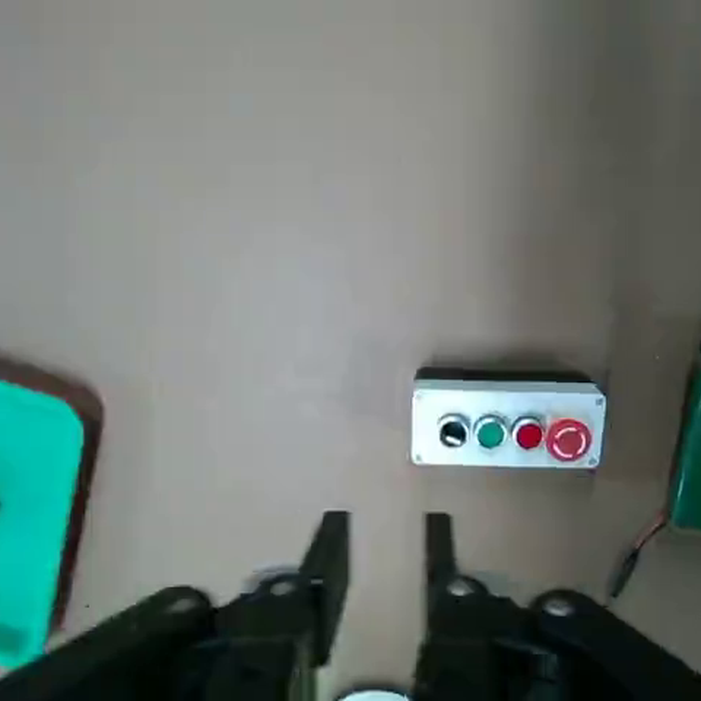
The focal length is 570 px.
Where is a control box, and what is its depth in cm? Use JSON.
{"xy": [508, 424], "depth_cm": 50.0}
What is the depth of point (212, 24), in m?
0.486
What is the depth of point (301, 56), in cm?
49.1
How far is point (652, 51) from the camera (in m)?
0.482
